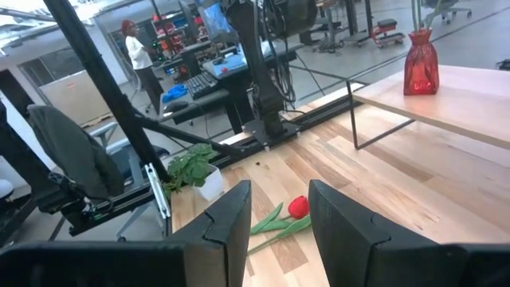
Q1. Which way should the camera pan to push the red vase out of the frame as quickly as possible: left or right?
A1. left

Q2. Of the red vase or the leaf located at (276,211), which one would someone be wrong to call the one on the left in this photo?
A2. the red vase

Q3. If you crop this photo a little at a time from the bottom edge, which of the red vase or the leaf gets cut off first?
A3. the leaf

